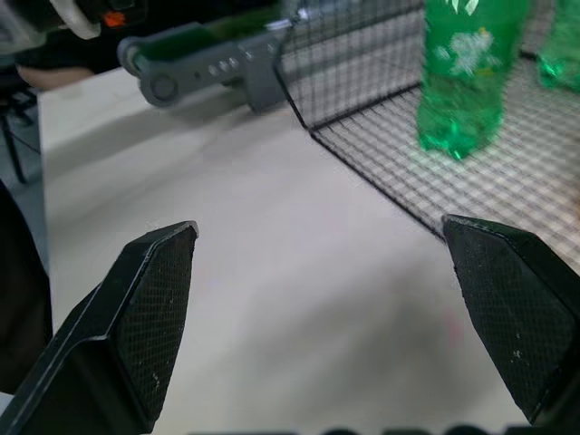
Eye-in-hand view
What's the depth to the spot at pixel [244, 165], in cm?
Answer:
Looks like 31.1cm.
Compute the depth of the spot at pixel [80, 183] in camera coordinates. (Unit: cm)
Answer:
It's about 33.2cm away.
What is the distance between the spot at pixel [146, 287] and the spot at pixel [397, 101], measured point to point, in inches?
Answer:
Estimated: 13.4in.
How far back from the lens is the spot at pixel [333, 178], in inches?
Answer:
Looks like 11.1in.
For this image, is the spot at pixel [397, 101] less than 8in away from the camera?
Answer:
No
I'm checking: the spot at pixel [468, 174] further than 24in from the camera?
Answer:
No
